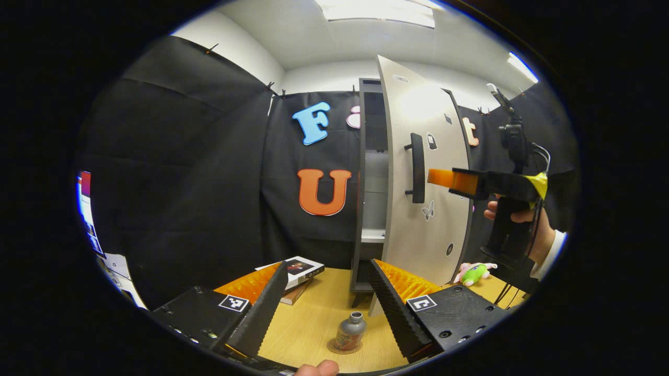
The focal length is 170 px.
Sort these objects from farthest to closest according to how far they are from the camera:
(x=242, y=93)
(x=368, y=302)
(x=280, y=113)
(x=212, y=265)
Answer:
(x=280, y=113) → (x=242, y=93) → (x=212, y=265) → (x=368, y=302)

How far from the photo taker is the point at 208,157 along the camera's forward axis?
649mm

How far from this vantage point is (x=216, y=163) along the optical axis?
692mm

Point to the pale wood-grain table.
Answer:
(313, 324)

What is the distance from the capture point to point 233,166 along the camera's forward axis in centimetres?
78.9

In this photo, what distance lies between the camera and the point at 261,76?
114.6 cm

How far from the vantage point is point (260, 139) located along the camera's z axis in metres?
0.96

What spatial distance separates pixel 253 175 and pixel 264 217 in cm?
29.7

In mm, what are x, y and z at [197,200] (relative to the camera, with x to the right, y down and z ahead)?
(-638, 63, 595)

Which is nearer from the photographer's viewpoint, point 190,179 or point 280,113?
point 190,179

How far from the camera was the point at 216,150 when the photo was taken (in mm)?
690

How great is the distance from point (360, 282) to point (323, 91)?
132.9cm

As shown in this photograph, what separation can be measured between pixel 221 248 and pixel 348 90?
1.40 metres

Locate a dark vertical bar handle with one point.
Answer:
[417, 167]

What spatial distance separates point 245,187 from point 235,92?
683 millimetres

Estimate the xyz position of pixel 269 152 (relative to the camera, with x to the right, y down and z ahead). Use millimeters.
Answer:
(-401, -261, 988)

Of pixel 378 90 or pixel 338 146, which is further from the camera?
pixel 338 146

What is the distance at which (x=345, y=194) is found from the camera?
0.91 meters

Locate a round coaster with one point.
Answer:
(332, 345)

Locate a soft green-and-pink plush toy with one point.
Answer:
(473, 272)

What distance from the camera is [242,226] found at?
81.2cm
